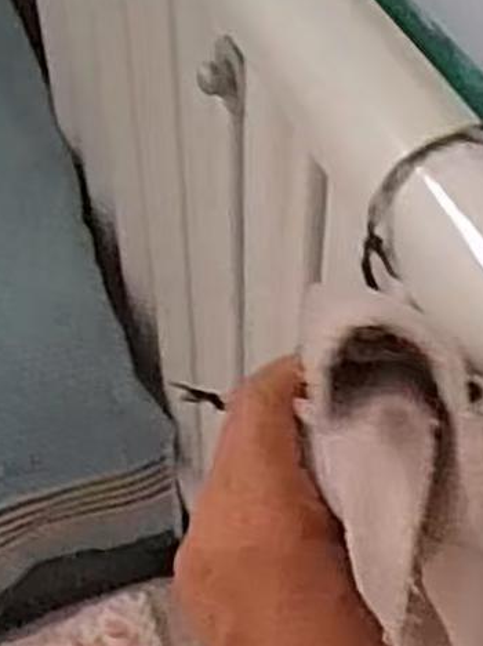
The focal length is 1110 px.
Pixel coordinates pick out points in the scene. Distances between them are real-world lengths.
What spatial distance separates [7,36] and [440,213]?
683 mm

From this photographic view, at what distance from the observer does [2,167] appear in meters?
0.87

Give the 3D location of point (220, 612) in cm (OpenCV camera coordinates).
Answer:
(-0.7, 9.2, 34.5)

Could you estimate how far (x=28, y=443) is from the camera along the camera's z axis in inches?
31.48

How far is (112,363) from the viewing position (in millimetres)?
830

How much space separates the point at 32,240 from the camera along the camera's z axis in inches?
33.25

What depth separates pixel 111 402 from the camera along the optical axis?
82.6 cm

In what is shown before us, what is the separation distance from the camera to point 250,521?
1.117ft

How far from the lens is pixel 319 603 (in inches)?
13.00

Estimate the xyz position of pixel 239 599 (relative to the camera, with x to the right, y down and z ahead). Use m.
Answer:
(-0.001, 0.086, 0.340)

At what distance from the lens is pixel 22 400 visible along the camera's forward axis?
2.620 feet

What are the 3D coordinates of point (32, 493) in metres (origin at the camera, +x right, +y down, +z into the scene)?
(-0.155, 0.126, 0.803)

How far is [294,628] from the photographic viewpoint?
33.0 centimetres
